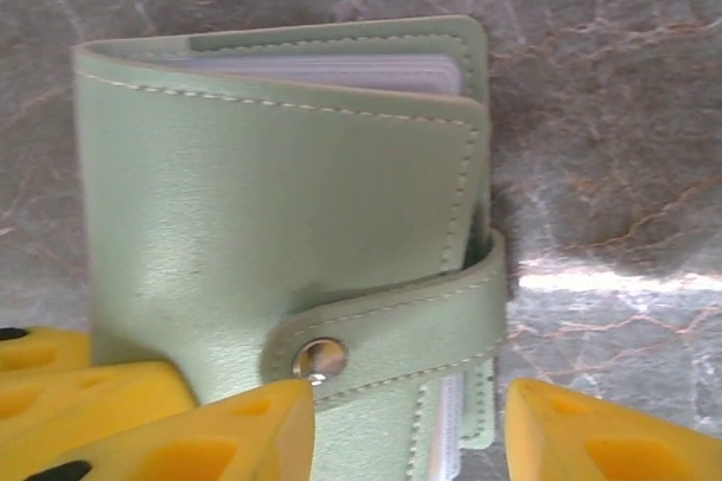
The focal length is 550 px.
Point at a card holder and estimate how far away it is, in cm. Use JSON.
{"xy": [273, 213], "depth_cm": 9.1}
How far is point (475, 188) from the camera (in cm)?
9.3
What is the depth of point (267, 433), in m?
0.070
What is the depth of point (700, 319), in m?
0.109
